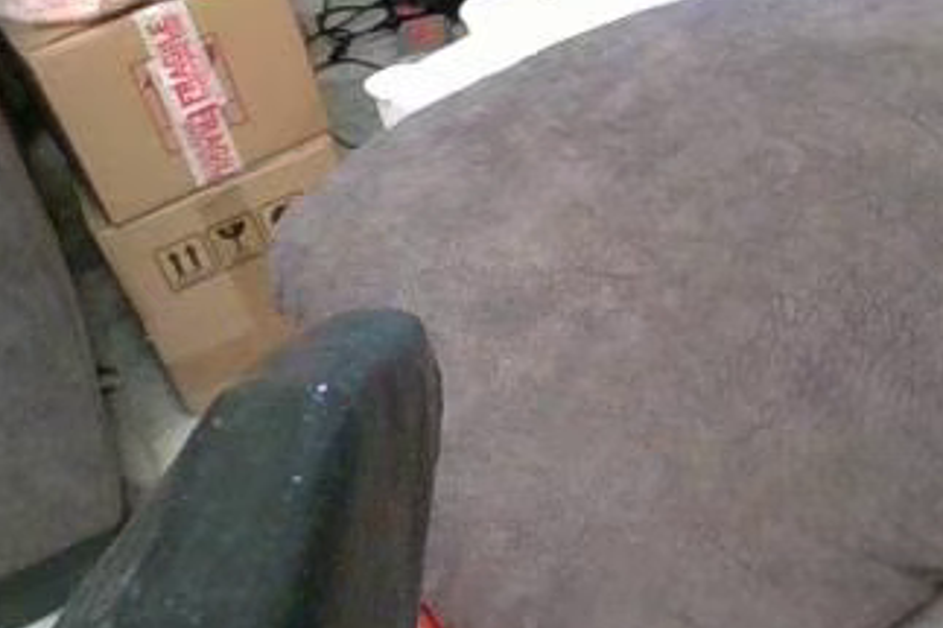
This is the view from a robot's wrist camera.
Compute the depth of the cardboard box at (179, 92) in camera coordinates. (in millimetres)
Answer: 1005 mm.
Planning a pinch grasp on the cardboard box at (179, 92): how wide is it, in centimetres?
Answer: 21.3 cm.
